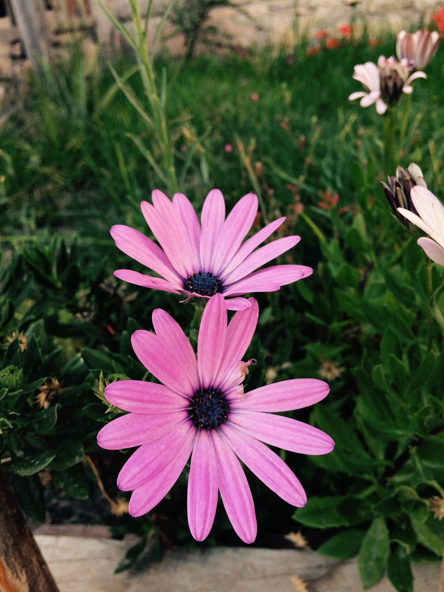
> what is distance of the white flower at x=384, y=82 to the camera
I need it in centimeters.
34.8 centimeters
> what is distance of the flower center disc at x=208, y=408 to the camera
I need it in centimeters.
23.0 centimeters
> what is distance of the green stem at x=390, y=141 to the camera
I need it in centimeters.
36.7 centimeters
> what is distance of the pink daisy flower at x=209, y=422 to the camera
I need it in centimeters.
22.9 centimeters
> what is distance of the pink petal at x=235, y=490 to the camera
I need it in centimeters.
22.1 centimeters
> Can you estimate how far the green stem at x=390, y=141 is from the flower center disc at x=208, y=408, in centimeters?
19.1 centimeters
